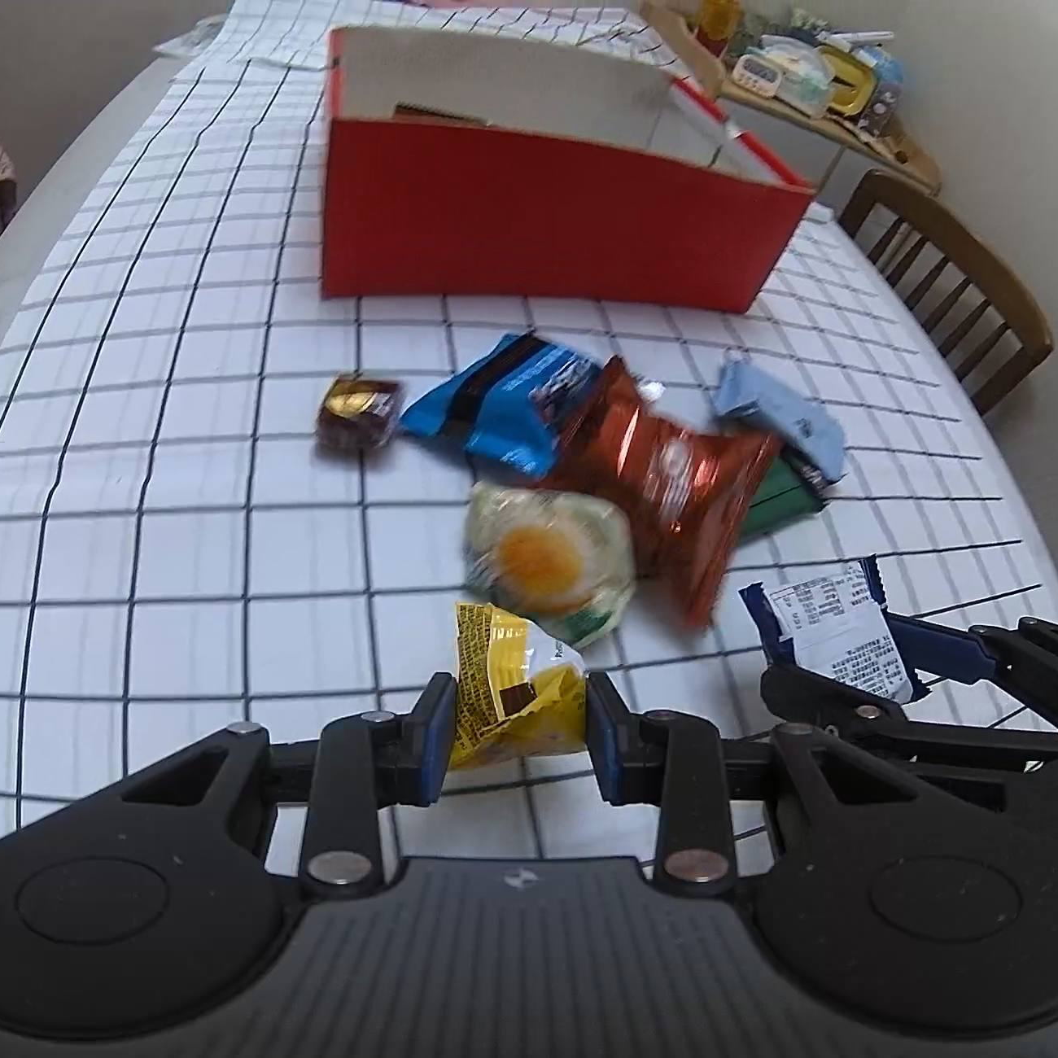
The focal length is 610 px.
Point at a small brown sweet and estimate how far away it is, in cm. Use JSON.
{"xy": [357, 412], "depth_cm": 23.0}
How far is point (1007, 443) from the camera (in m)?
0.854
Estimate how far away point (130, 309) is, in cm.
26.5
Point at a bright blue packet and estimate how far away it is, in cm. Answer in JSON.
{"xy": [502, 404], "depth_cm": 24.4}
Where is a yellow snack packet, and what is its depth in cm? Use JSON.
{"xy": [514, 692], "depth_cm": 14.0}
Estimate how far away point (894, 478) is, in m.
0.338
